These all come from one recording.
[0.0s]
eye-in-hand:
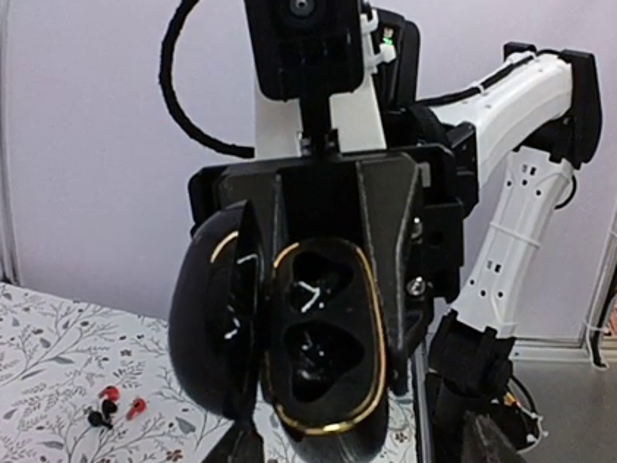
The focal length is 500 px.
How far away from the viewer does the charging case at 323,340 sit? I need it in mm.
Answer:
98mm
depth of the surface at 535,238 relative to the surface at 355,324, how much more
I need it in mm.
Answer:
362mm
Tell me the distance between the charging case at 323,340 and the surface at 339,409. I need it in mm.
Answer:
17mm
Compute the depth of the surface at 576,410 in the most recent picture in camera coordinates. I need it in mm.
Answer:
569mm
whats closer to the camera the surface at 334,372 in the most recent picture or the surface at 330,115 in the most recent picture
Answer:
the surface at 334,372 in the most recent picture
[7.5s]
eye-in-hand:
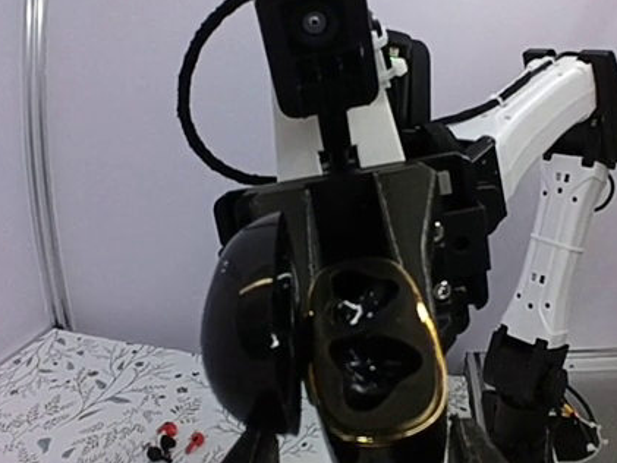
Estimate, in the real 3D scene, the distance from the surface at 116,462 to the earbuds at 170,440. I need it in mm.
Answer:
71mm
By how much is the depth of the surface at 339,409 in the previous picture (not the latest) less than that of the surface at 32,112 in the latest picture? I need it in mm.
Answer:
684mm
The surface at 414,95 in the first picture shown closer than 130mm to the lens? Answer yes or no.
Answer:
no
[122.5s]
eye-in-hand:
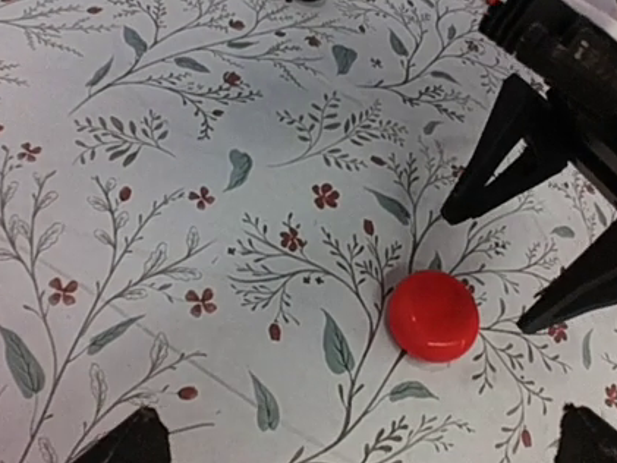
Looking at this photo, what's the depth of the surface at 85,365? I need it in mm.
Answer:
190mm
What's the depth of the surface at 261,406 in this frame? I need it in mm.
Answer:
208mm
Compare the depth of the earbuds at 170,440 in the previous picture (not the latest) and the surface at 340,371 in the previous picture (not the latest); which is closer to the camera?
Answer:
the surface at 340,371 in the previous picture (not the latest)
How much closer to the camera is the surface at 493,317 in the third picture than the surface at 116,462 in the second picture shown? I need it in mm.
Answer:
239mm
